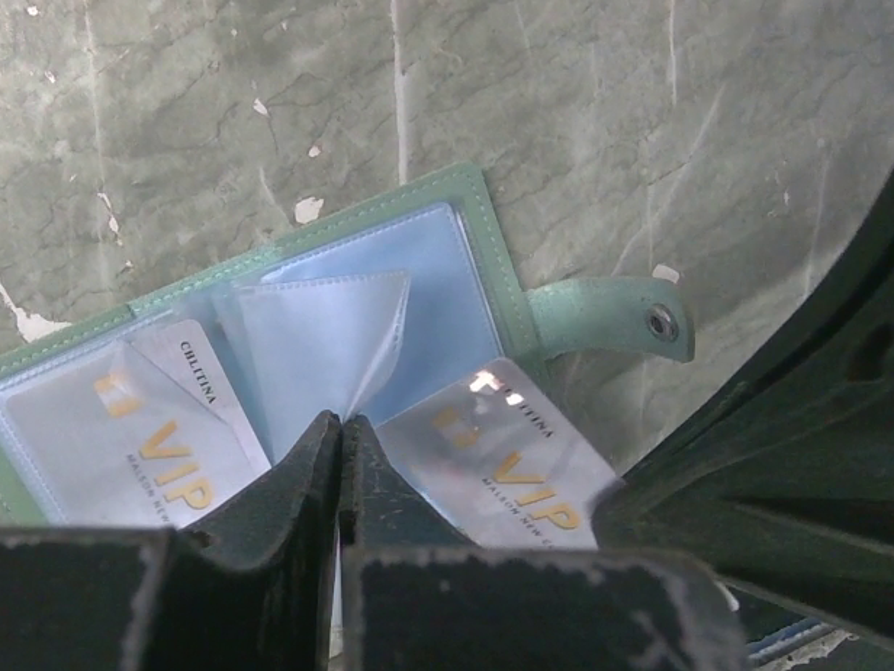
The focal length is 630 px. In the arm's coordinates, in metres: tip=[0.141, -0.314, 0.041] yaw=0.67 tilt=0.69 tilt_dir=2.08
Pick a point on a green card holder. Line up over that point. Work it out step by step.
Green card holder: at (454, 196)
Going straight down, the gripper lands at: (336, 400)
Error right in the image ≈ 0.033 m
Error up in the image ≈ 0.055 m
Image right, in the arm's axes = (cos(yaw), sin(yaw)) = (cos(0.67), sin(0.67)) = (0.784, 0.621)
Image up, in the arm's axes = (-sin(yaw), cos(yaw)) = (-0.621, 0.784)
Move = error right * image right + error up * image up = 0.033 * (0.784, 0.621) + 0.055 * (-0.621, 0.784) = (-0.008, 0.064) m
New position = tip + move = (0.141, -0.314) + (-0.008, 0.064) = (0.133, -0.250) m
Length of the move = sqrt((-0.008)^2 + 0.064^2) = 0.064 m
Lined up to begin with (within 0.02 m)? 0.064 >= 0.02, so no
